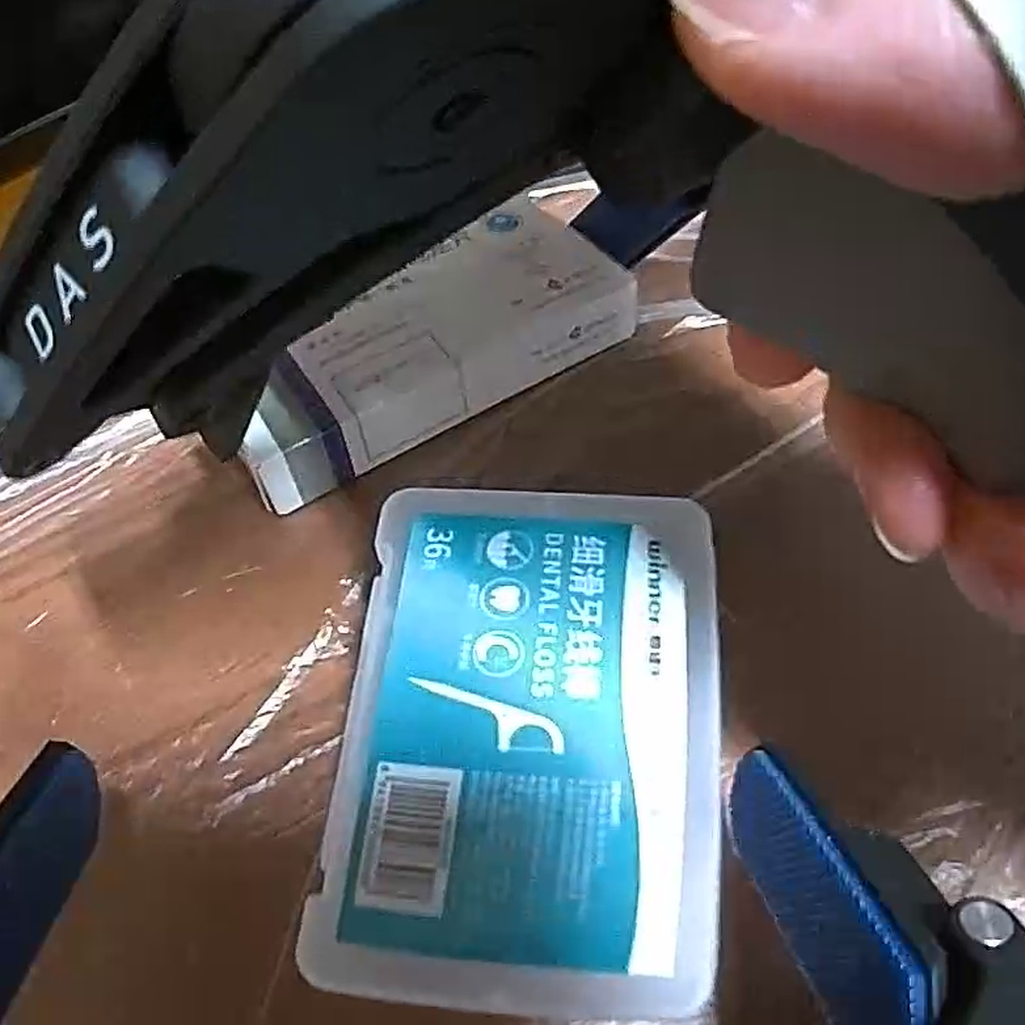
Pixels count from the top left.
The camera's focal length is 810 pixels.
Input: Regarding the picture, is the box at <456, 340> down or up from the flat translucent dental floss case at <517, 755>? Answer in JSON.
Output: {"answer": "up"}
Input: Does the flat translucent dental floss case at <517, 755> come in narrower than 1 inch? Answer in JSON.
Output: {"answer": false}
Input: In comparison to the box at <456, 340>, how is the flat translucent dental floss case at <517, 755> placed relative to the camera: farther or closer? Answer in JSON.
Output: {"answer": "closer"}
